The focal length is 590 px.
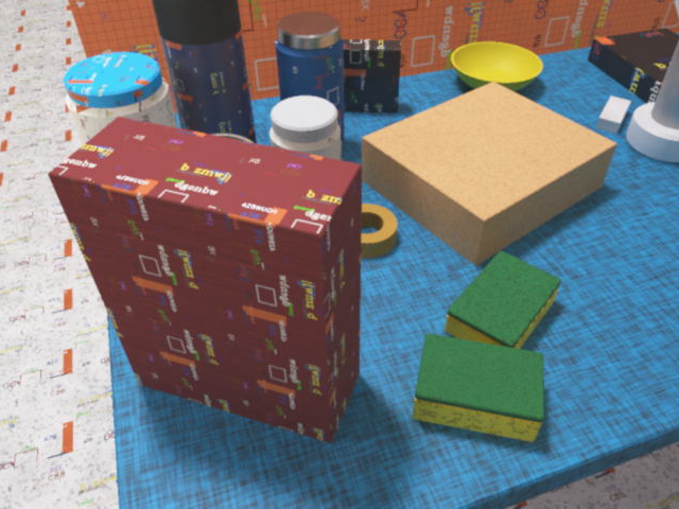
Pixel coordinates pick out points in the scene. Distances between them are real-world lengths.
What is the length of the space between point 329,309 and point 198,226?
0.269 ft

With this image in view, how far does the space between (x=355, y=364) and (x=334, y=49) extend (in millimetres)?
325

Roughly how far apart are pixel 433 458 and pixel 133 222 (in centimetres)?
24.9

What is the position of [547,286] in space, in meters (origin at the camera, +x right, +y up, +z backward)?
(0.173, -0.027, -0.481)

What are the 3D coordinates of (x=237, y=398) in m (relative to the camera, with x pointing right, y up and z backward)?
(-0.071, -0.100, -0.413)

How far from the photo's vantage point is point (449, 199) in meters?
0.527

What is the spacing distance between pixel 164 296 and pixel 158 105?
235 millimetres

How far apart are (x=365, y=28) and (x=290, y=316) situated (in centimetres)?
79.5

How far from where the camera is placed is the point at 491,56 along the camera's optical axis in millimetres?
819

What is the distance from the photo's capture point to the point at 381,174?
0.599m

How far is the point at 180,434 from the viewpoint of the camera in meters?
0.421

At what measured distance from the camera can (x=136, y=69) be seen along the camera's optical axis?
0.526m

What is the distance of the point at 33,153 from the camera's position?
6.278 feet

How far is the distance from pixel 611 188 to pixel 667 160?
0.090m

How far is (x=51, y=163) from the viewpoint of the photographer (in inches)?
73.60

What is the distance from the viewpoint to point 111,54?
548mm

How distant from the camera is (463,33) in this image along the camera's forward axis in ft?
3.494

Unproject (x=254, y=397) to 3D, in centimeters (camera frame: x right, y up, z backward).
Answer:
(-5.8, -9.7, -40.4)
